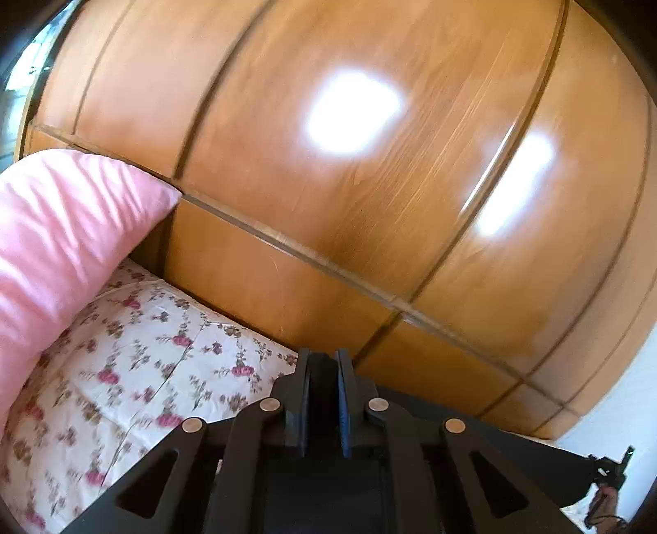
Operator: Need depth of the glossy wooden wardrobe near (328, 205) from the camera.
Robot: approximately 12.3 in
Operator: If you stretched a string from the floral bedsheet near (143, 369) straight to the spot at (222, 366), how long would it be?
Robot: approximately 4.1 in
